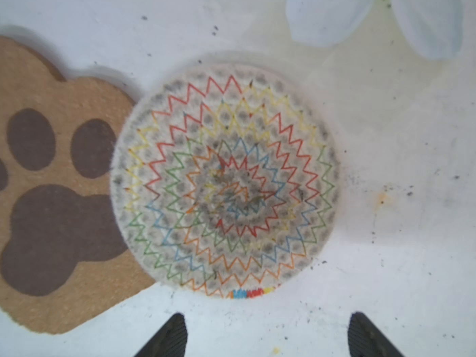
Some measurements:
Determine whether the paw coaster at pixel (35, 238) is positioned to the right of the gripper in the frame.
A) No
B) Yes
A)
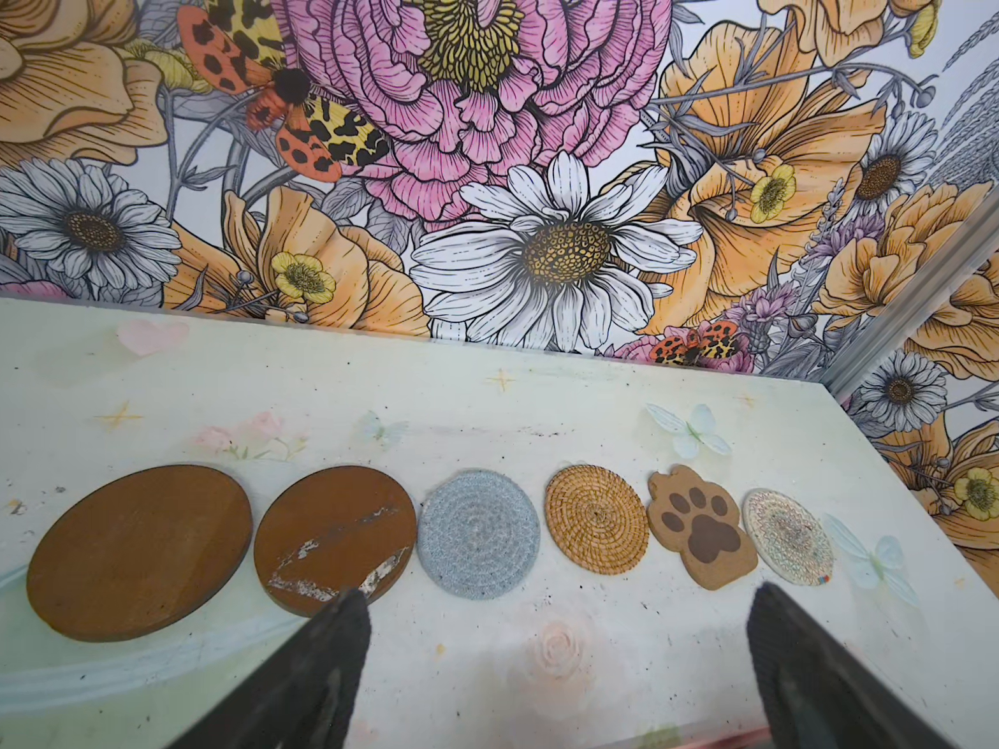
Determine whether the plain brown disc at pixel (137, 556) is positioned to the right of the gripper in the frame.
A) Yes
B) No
B)
